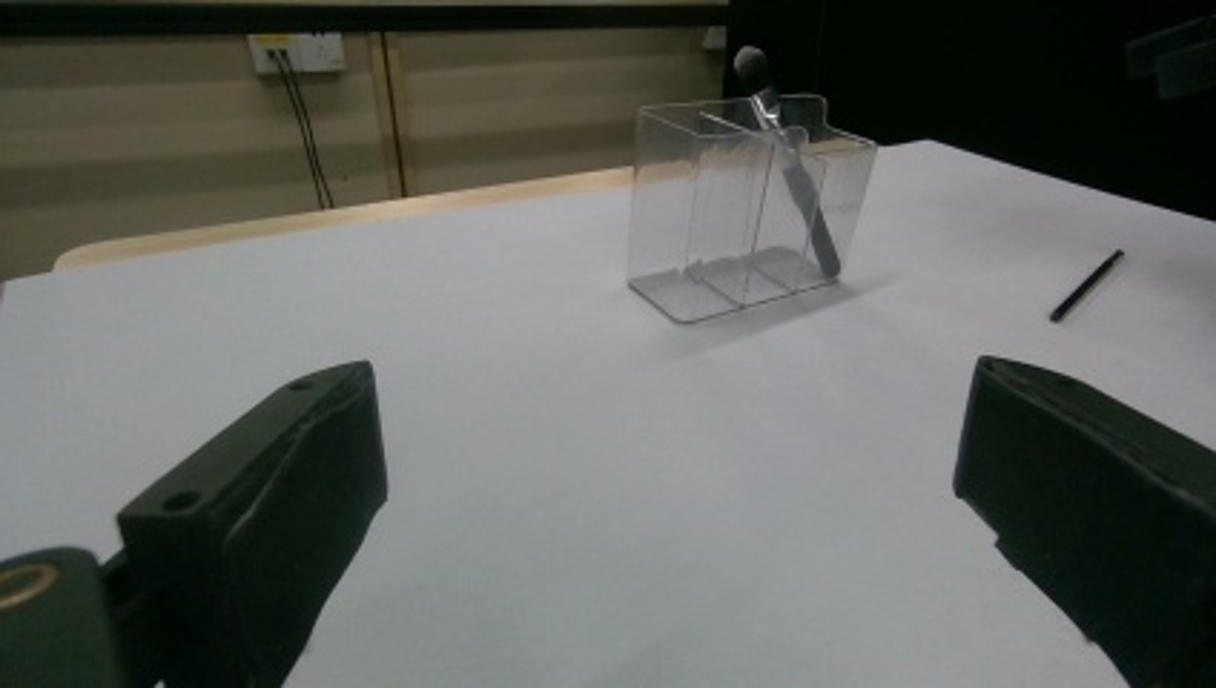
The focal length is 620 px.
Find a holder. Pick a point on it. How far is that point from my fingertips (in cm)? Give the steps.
Where the fingertips would meet: pixel (662, 386), depth ≈ 11.4 cm
Holder: pixel (747, 207), depth ≈ 31.2 cm
Ahead = object depth - fingertip depth = 31.2 - 11.4 = 19.8 cm
Right of the fingertips ≈ 5.9 cm
Down from the fingertips ≈ -7.6 cm
Straight-line distance = √(ahead² + right² + down²) = √(19.8² + 5.9² + (-7.6)²) = 22.0 cm
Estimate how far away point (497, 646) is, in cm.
17.9
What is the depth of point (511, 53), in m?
1.497
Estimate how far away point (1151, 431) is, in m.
0.069
